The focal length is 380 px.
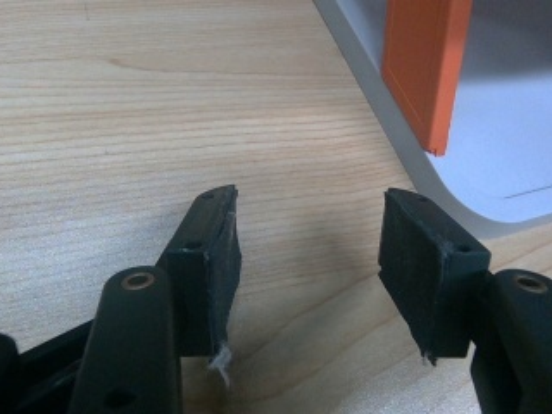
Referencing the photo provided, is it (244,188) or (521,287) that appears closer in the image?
(521,287)

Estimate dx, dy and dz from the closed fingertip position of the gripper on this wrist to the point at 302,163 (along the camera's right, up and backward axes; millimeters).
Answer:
(0, 23, -17)

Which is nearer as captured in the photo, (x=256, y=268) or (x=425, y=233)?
(x=425, y=233)

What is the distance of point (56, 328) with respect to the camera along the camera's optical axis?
0.304ft

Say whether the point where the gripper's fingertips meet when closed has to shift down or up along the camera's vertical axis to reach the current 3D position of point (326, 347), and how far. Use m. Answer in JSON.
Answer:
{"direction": "down", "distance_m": 0.031}

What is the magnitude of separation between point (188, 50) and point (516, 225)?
0.440ft

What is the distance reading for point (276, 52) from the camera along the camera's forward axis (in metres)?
0.155

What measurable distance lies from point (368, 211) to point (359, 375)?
0.169 ft

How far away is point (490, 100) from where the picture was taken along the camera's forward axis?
0.154 m

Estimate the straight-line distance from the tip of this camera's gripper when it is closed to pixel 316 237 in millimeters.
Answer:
6

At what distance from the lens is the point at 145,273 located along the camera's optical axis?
0.227 feet

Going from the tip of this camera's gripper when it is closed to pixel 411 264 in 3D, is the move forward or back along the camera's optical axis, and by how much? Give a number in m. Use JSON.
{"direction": "back", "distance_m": 0.031}

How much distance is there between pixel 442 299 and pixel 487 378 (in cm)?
1.5

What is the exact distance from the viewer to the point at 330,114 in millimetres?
144

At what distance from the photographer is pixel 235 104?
13.7cm

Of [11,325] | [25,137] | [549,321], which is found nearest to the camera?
[549,321]

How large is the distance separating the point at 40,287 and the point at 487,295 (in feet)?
0.341

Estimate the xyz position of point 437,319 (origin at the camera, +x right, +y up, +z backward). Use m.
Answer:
(0.032, -0.022, -0.074)

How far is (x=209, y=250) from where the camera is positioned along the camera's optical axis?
0.070 metres

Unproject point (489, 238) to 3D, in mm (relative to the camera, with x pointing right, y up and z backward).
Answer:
(74, -11, -129)

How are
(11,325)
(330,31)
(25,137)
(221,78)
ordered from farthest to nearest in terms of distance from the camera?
(330,31)
(221,78)
(25,137)
(11,325)

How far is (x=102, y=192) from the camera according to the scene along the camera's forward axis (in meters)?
0.112

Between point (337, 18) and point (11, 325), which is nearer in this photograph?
point (11, 325)

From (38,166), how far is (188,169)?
4.4 cm

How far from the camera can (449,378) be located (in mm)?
104

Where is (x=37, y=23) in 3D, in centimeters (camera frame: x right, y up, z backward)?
(-8.9, 6.8, -13.8)

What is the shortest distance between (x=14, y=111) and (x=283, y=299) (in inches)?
4.08
